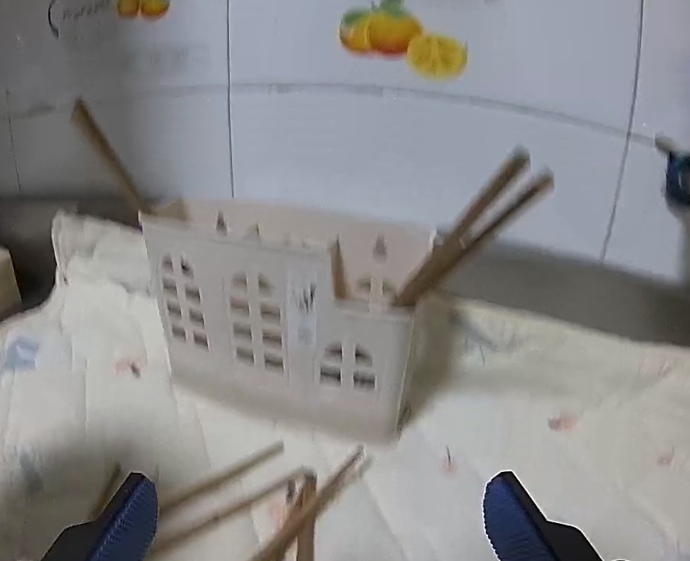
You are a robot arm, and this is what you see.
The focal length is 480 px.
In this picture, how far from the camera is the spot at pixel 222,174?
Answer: 0.426 m
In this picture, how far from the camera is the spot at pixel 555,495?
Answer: 0.275 m
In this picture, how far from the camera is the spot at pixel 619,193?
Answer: 0.329 m
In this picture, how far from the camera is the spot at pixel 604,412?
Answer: 0.339 m
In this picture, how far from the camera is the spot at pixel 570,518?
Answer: 0.257 m
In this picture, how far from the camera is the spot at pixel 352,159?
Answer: 0.387 m
